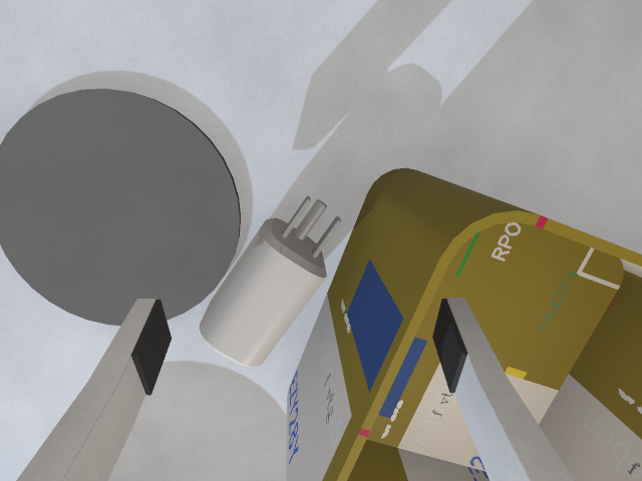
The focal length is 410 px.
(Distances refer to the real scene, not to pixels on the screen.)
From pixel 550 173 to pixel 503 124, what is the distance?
3.0cm

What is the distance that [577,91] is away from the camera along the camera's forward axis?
16.1 centimetres

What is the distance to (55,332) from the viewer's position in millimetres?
174

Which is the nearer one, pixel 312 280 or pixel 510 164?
pixel 312 280

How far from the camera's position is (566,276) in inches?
7.03

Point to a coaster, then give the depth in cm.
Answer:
(115,204), 15.7 cm

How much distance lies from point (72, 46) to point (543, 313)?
215 mm

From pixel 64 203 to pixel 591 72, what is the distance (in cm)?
20.8

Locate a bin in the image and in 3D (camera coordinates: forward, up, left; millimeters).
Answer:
[522, 307], at (181, -29, -88)

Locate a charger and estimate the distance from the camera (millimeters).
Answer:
(267,288), 134 millimeters

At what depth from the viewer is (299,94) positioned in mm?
154

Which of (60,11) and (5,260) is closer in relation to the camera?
(60,11)

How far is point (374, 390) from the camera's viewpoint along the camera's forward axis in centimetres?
9.4

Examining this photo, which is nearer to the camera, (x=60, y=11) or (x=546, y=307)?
(x=60, y=11)

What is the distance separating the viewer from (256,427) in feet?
0.63

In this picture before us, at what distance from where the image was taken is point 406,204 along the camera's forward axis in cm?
11.8

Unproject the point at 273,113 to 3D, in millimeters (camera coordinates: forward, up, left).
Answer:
(156, 48, 18)

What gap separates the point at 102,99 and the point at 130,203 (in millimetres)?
38

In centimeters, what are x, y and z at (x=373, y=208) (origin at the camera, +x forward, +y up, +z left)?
(14.8, 1.1, -1.9)

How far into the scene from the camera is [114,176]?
0.15m
